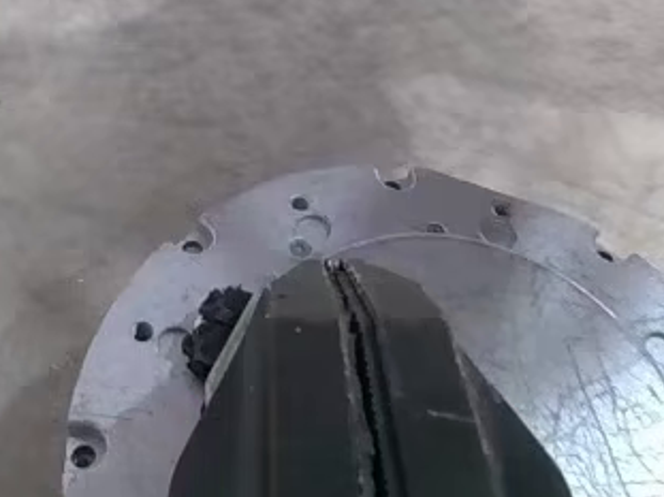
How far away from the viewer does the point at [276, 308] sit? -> Around 86mm.
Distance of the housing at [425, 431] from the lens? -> Looks like 66mm.
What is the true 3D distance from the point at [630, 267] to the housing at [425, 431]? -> The distance is about 76mm.
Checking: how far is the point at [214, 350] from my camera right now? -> It's about 111mm away.
